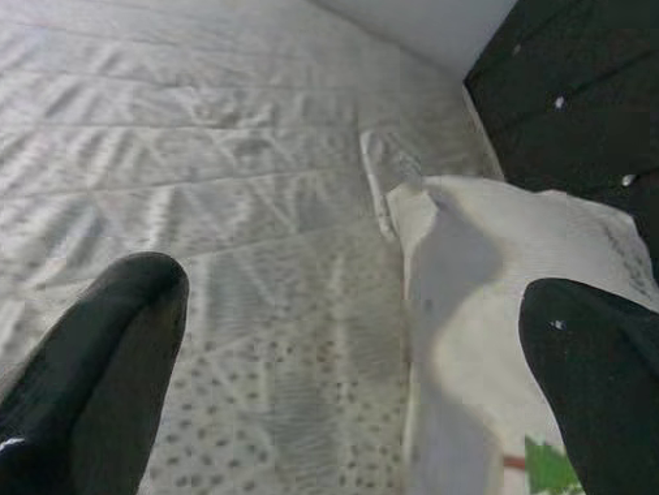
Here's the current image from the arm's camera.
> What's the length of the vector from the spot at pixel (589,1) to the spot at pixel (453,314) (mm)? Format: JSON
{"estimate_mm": 814}
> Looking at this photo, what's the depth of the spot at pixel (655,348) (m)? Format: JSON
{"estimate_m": 0.072}
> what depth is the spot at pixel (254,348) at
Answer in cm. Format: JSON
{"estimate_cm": 46.8}
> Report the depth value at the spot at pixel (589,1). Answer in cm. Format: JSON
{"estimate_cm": 99.0}
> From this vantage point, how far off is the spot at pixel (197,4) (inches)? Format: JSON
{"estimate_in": 36.3}
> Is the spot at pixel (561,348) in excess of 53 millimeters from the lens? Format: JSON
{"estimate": true}
